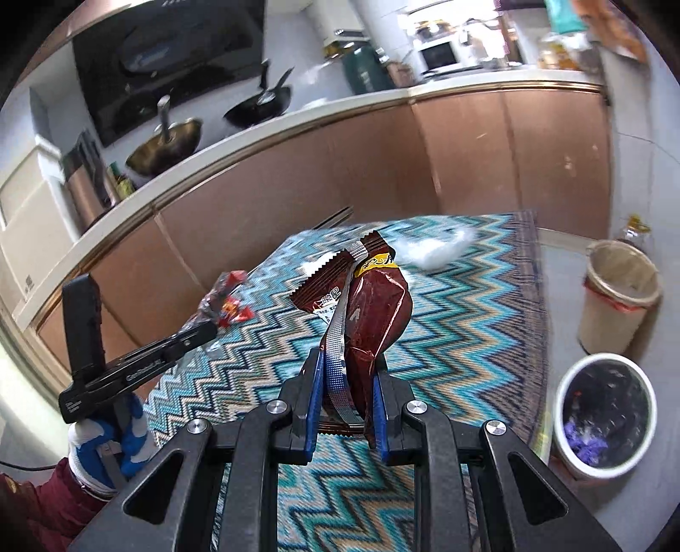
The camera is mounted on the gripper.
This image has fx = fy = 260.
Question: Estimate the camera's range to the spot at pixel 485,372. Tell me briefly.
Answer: Looks like 0.222 m.

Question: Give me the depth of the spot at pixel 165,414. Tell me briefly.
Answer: Roughly 0.321 m from the viewpoint.

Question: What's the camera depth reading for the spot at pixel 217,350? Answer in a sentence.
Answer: I'd estimate 0.415 m.

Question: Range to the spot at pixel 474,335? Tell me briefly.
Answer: Roughly 0.261 m from the viewpoint.

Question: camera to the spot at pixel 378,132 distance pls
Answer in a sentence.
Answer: It's roughly 0.914 m from the lens.

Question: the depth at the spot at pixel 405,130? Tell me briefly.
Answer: Close to 1.012 m.

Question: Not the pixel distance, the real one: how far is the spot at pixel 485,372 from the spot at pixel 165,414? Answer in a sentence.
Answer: It's about 0.465 m.

